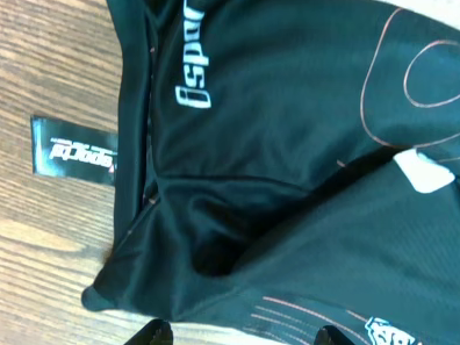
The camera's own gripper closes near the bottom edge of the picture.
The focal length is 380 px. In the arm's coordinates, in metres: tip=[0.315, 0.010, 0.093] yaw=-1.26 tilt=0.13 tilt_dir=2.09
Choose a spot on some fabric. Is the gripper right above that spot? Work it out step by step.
Fabric: at (288, 235)
Where the gripper would land: (269, 186)
Gap right in the picture ≈ 0.011 m
Gap up in the picture ≈ -0.021 m
Picture right, in the arm's axes = (cos(yaw), sin(yaw)) = (cos(-1.26), sin(-1.26)) = (0.306, -0.952)
Picture up, in the arm's axes = (-sin(yaw), cos(yaw)) = (0.952, 0.306)
Move = gap right · picture right + gap up · picture up = 0.011 · (0.306, -0.952) + (-0.021) · (0.952, 0.306) = (-0.017, -0.017) m
Target = tip + move = (0.315, 0.010) + (-0.017, -0.017) = (0.298, -0.007) m
Length of the move = √((-0.017)² + (-0.017)²) = 0.024 m
Lined up (within 0.02 m)? 0.024 ≥ 0.02, so no
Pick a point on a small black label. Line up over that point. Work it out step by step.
Small black label: at (74, 149)
Where the gripper would land: (269, 186)
Gap right in the picture ≈ -0.098 m
Gap up in the picture ≈ 0.011 m
Picture right, in the arm's axes = (cos(yaw), sin(yaw)) = (cos(-1.26), sin(-1.26)) = (0.306, -0.952)
Picture up, in the arm's axes = (-sin(yaw), cos(yaw)) = (0.952, 0.306)
Move = gap right · picture right + gap up · picture up = -0.098 · (0.306, -0.952) + 0.011 · (0.952, 0.306) = (-0.020, 0.097) m
Target = tip + move = (0.315, 0.010) + (-0.020, 0.097) = (0.295, 0.107) m
Length of the move = √((-0.020)² + 0.097²) = 0.099 m
Already lined up (within 0.02 m)? 0.099 ≥ 0.02, so no
